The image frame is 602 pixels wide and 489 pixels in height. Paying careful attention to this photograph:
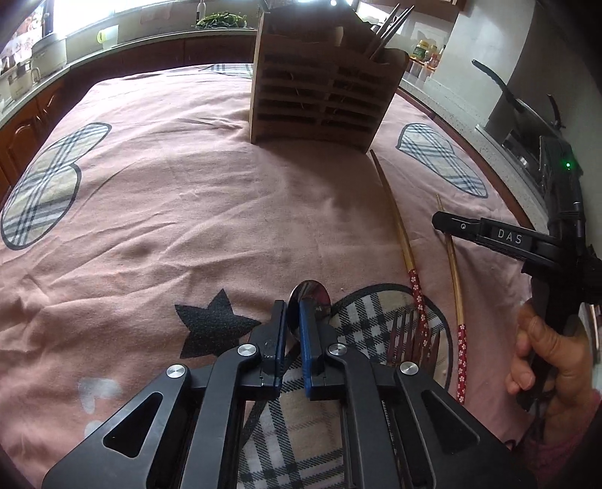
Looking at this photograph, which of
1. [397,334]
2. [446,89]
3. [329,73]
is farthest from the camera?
[446,89]

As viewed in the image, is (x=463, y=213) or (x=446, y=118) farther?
(x=446, y=118)

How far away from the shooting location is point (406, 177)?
0.24m

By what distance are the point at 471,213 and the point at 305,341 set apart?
11.24 inches

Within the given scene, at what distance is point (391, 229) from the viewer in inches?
7.34

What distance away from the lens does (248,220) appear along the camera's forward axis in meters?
0.16

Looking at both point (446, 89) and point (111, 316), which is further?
point (446, 89)

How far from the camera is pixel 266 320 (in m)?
0.13

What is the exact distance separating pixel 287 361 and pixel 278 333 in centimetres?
3.9

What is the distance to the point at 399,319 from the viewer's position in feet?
0.46

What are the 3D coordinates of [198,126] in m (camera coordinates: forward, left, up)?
(0.221, 0.102, 0.135)

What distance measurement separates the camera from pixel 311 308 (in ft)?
0.35

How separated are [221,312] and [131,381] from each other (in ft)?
0.23

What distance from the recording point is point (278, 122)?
21.2 cm

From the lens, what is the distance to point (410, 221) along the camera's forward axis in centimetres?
19.6

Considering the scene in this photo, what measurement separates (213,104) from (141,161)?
14.4 cm

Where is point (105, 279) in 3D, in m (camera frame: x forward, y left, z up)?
(0.112, 0.117, -0.021)

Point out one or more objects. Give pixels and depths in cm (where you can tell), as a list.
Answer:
- metal spoon (316, 294)
- wooden utensil holder (320, 93): 18.8 cm
- pan (527, 108)
